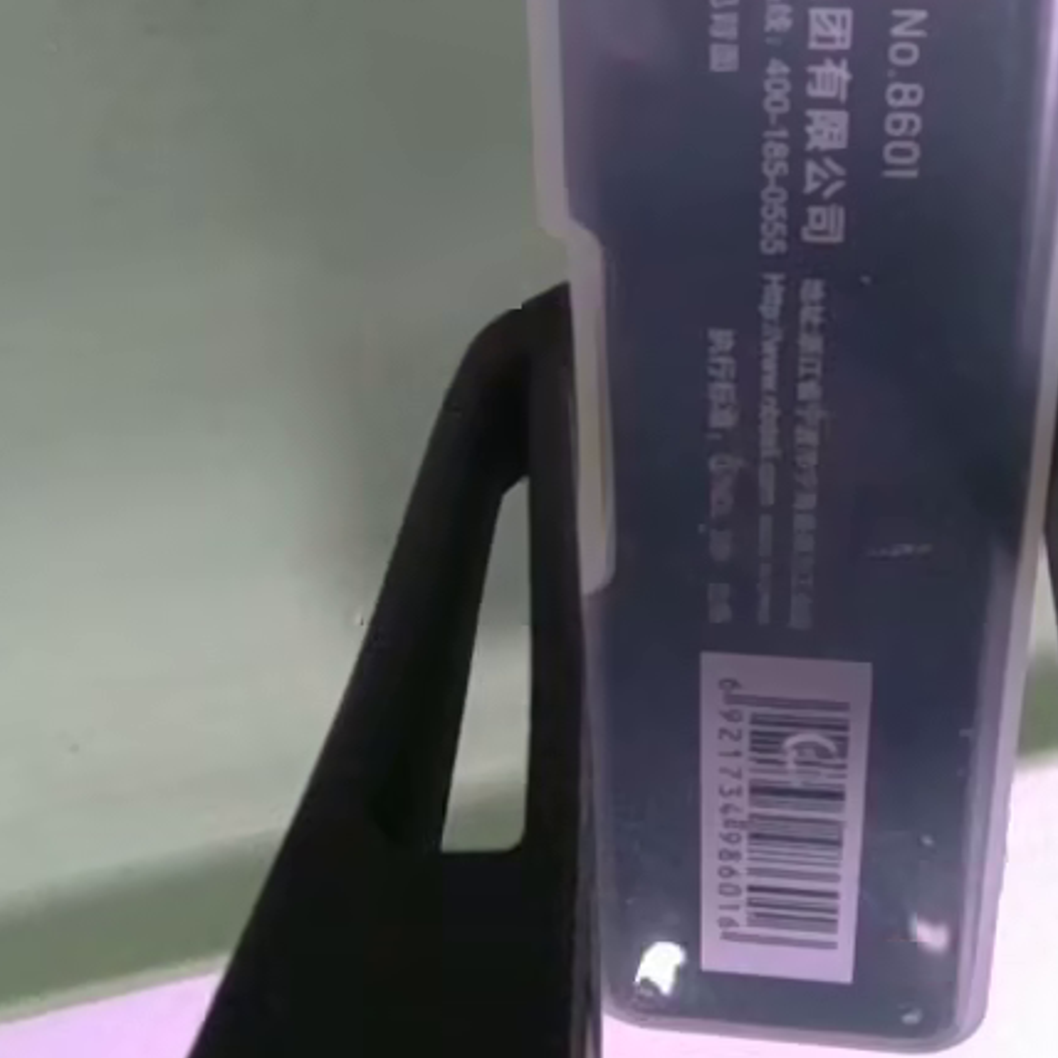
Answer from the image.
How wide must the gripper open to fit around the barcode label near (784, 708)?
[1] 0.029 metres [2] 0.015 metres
2
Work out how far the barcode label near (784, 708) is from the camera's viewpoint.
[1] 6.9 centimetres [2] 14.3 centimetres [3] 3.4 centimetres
2
